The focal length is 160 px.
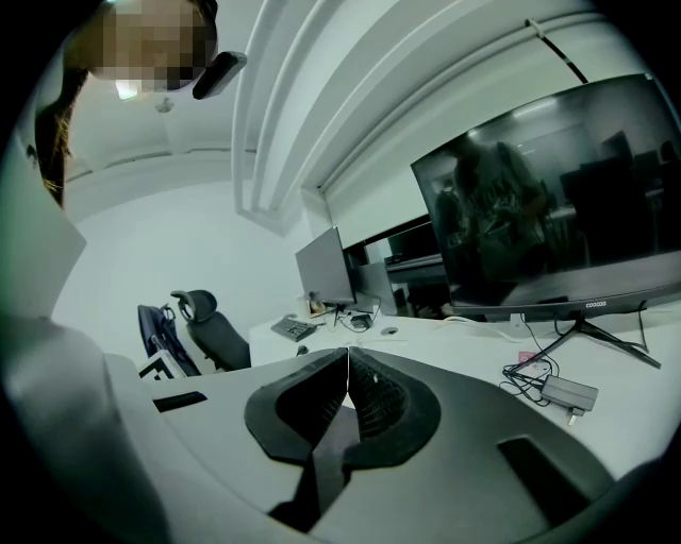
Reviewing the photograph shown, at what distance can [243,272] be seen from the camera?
60.35 inches

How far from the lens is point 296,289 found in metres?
1.807

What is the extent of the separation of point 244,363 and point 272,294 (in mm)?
1212

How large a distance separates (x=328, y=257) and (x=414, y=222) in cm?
48.3

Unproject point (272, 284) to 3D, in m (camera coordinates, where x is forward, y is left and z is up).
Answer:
(1.680, 0.860, -0.146)

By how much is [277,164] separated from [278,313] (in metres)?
1.477

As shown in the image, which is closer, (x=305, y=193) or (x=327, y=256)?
(x=327, y=256)

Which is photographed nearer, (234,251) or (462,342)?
(462,342)

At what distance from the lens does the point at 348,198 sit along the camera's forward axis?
1.084 meters

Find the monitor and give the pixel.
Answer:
[553, 202]

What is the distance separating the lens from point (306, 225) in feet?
4.131

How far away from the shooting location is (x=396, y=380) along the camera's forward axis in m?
0.062

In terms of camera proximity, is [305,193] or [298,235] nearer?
[305,193]

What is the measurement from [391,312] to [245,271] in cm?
158.6

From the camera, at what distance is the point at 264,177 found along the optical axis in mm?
1195

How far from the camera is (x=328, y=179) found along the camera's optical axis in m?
1.155

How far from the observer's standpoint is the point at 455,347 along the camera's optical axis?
1.122ft

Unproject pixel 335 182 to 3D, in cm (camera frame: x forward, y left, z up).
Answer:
(114.4, 11.1, 69.1)
